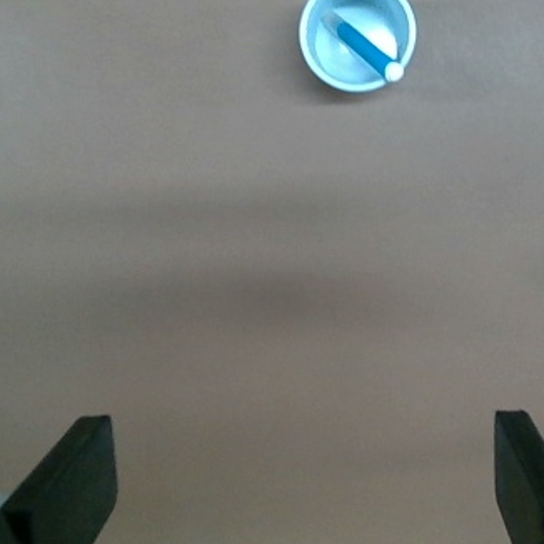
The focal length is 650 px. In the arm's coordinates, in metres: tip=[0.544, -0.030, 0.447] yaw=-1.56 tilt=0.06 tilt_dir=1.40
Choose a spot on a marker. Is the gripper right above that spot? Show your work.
Marker: at (369, 45)
Going straight down, the gripper lands at: (360, 204)
Gap right in the image ≈ 0.012 m
Gap up in the image ≈ 0.140 m
Image right, in the arm's axes = (cos(yaw), sin(yaw)) = (cos(-1.56), sin(-1.56)) = (0.011, -1.000)
Image up, in the arm's axes = (-sin(yaw), cos(yaw)) = (1.000, 0.011)
Move = gap right × image right + gap up × image up = 0.012 × (0.011, -1.000) + 0.140 × (1.000, 0.011) = (0.140, -0.010) m
New position = tip + move = (0.544, -0.030) + (0.140, -0.010) = (0.684, -0.040) m
Distance to move = √(0.140² + (-0.010)²) = 0.140 m
Lined up (within 0.02 m)? 0.140 ≥ 0.02, so no
